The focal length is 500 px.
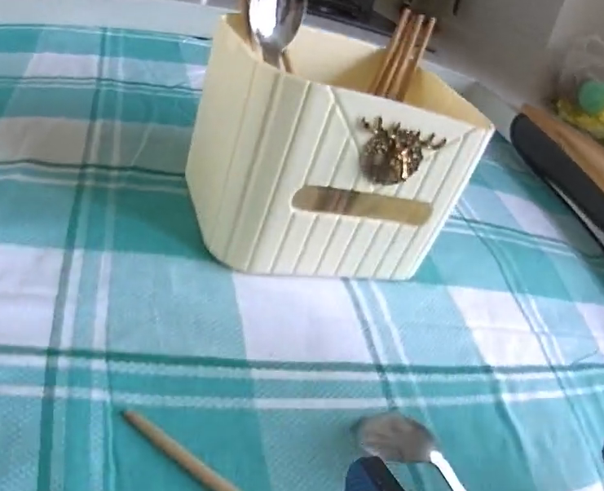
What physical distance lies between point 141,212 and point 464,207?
12.99 inches

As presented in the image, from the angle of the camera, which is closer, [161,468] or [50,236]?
[161,468]

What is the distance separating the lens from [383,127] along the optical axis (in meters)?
0.260

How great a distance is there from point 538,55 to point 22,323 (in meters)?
1.071

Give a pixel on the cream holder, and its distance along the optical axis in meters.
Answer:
(335, 175), 0.273 meters

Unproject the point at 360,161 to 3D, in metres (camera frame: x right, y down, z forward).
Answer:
(0.033, -0.046, 0.271)

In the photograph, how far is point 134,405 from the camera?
0.679 ft

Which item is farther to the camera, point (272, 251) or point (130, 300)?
point (272, 251)

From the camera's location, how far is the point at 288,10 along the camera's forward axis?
307 millimetres

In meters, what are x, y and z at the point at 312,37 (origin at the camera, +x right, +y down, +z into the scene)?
(0.015, -0.148, 0.342)

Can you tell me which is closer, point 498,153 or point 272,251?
point 272,251

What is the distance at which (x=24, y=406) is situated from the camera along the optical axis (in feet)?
0.602

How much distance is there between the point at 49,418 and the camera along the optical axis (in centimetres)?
18.5

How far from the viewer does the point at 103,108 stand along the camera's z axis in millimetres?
414

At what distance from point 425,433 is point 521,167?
0.584 meters

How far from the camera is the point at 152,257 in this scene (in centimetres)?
28.6

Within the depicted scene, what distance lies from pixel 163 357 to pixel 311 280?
11.8cm

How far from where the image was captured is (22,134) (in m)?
0.349
